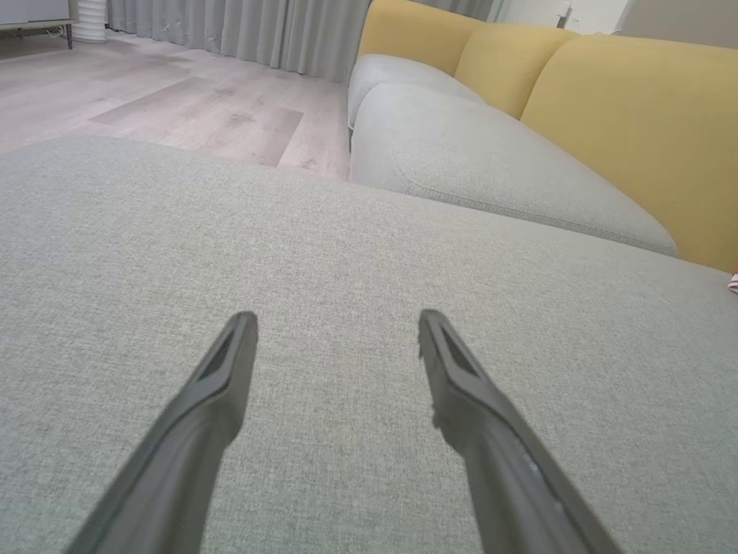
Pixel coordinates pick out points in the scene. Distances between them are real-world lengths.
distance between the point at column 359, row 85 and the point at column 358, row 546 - 202.4 centimetres.
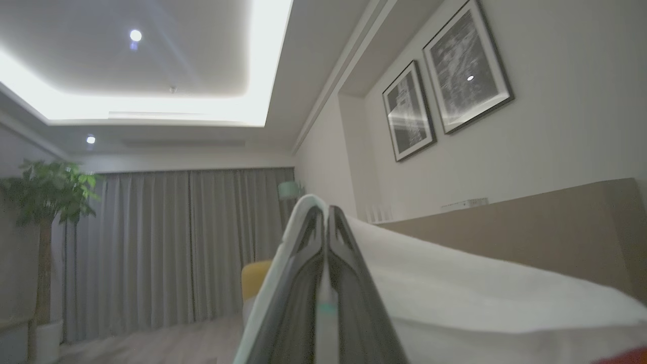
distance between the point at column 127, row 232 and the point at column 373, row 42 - 363.7 centimetres.
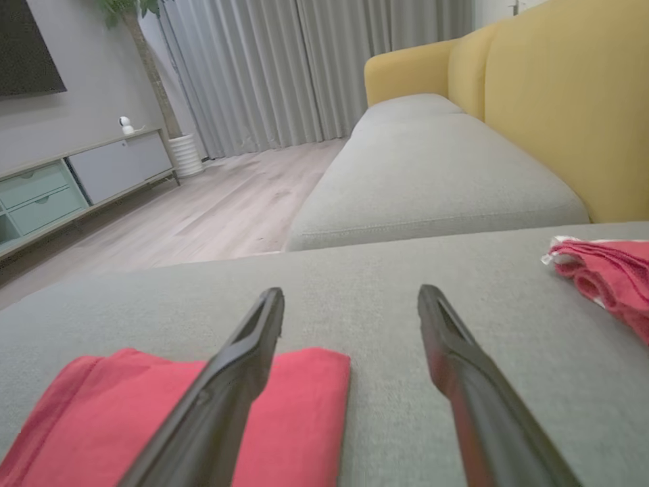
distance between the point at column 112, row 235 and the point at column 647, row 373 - 248.5 centimetres.
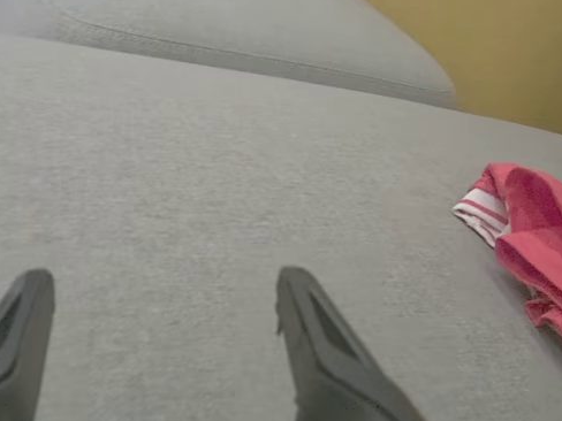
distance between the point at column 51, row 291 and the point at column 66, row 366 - 7.2 centimetres.
